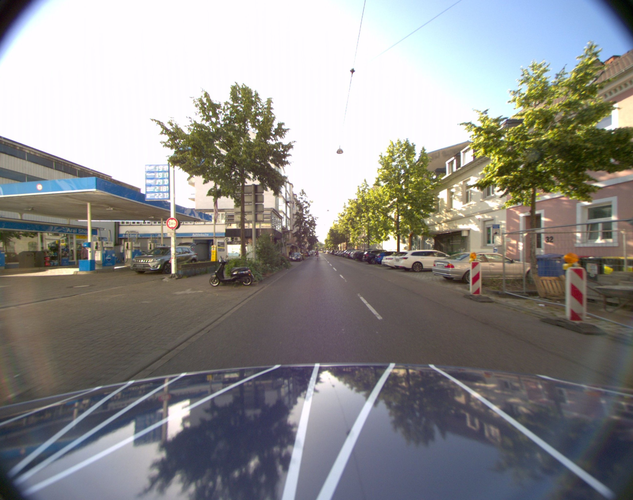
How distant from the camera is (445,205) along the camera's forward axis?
21.8 metres

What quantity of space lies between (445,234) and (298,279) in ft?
53.9

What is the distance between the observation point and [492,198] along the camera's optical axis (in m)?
15.8

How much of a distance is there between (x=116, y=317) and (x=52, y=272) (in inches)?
569

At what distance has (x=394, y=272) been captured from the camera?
16.0 metres

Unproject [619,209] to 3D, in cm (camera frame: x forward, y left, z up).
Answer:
(913, -1240, 175)

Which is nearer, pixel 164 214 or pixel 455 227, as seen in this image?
pixel 164 214

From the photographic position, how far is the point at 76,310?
6190 mm

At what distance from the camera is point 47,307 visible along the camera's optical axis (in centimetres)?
630

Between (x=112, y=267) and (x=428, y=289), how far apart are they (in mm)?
17920

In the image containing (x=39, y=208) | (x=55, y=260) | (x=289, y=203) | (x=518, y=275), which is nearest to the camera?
(x=518, y=275)

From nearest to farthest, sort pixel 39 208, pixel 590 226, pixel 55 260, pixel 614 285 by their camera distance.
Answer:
pixel 614 285, pixel 590 226, pixel 39 208, pixel 55 260

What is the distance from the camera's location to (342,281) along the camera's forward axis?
1172 cm

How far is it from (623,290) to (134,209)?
20963mm

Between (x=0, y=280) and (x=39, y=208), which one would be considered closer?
(x=0, y=280)

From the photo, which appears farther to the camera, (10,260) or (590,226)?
(10,260)

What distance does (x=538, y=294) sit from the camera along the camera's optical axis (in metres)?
6.62

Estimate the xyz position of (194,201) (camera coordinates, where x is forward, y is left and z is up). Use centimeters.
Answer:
(4212, 2346, 968)

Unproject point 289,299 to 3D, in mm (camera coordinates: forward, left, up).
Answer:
(7749, 991, -1625)

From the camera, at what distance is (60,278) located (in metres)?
11.5

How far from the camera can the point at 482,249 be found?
16879 millimetres

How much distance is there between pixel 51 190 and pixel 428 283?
18.2 m

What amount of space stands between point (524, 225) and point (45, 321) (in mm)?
20921
